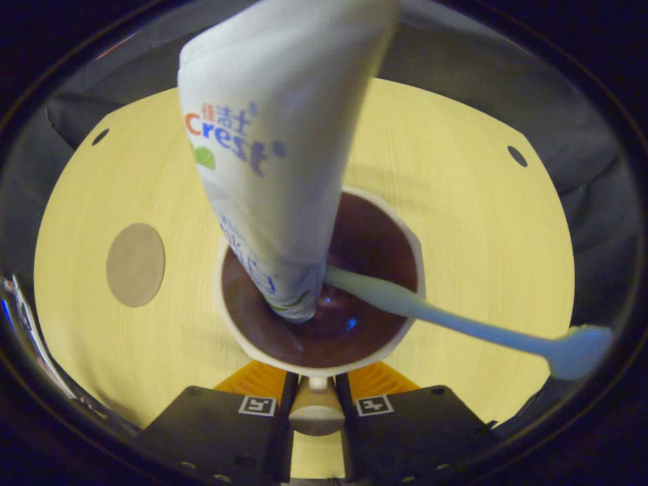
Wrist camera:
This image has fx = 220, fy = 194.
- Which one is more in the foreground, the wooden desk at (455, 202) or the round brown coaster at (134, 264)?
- The round brown coaster
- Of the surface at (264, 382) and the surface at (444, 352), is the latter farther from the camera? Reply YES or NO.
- YES
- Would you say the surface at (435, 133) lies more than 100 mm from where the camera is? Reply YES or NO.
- YES
